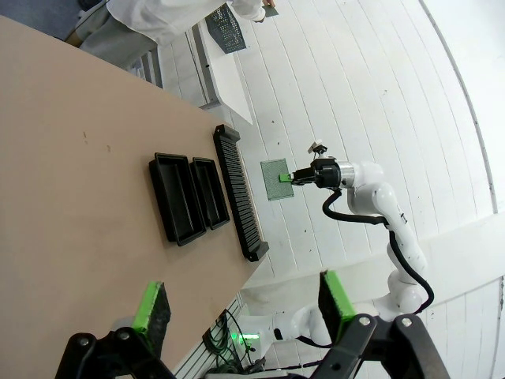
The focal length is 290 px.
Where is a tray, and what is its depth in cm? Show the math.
Pixel: (190, 219)
Endpoints: (165, 154), (188, 242)
Apparent span = sqrt((188 - 165)**2 + (242 - 154)**2) = 91 px
Physical span ~ 19.0 cm
Distance = focal length * physical span / apparent span = 290 * 19.0 / 91 = 60.5 cm
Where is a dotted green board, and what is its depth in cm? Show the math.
Pixel: (278, 189)
Endpoints: (273, 160), (281, 198)
Apparent span = sqrt((281 - 273)**2 + (198 - 160)**2) = 39 px
Physical span ~ 11.2 cm
Distance = focal length * physical span / apparent span = 290 * 11.2 / 39 = 83.3 cm
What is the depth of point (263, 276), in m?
2.16
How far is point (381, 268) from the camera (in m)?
1.89
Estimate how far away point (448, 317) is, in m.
1.70
